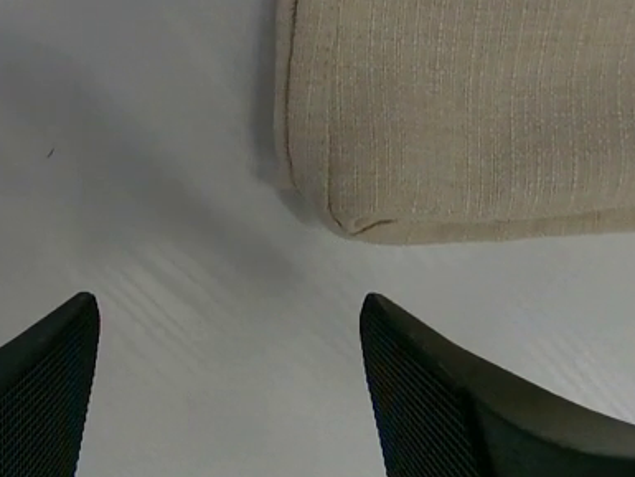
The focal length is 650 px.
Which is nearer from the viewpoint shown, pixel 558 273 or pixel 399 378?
pixel 399 378

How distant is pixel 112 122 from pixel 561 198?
121 mm

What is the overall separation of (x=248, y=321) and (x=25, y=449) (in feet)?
0.309

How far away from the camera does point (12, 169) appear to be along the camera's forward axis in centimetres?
16.0

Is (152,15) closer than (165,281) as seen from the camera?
Yes

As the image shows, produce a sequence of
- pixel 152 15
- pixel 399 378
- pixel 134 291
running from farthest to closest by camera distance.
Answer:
pixel 134 291, pixel 152 15, pixel 399 378

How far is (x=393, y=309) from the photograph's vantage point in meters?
0.142

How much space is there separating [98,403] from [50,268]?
0.045 m

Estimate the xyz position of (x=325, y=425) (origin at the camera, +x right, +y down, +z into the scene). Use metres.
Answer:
(0.002, 0.058, 0.203)

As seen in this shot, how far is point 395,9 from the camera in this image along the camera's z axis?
0.161 metres

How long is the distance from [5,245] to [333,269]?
9.0 centimetres

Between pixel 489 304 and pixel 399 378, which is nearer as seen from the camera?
pixel 399 378

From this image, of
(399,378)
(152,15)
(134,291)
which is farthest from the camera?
(134,291)

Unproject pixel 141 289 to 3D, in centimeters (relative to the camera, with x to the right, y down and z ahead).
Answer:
(-5.0, 1.4, 17.7)

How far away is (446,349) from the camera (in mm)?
117

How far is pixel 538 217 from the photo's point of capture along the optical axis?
182mm

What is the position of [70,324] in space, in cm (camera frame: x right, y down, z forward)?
(-4.9, 1.7, 12.3)

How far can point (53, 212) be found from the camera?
0.166 metres

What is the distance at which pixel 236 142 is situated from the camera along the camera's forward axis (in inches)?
6.57

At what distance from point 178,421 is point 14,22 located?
0.122 meters

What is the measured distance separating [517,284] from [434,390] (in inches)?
3.82

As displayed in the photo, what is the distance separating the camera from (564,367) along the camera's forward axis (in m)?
0.207

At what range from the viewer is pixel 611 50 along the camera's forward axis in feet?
0.567
